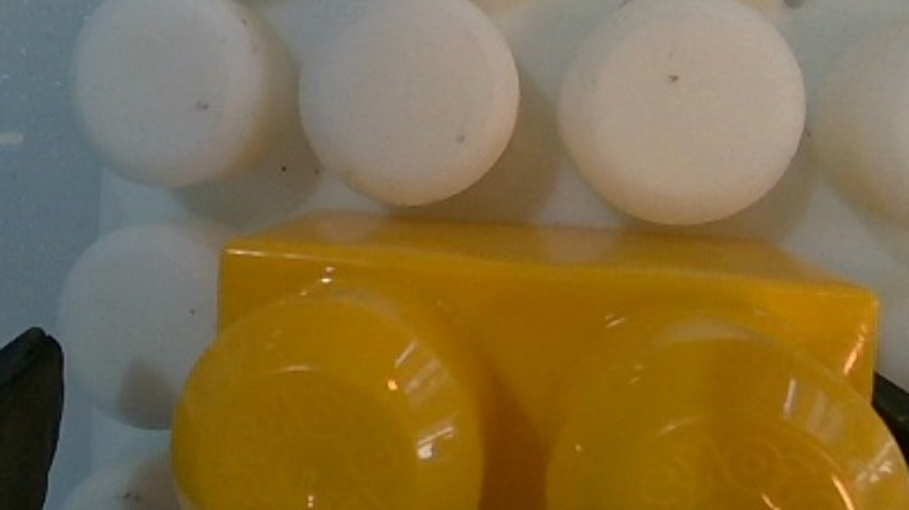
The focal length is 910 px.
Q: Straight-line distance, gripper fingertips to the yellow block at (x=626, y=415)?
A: 3.6 centimeters.
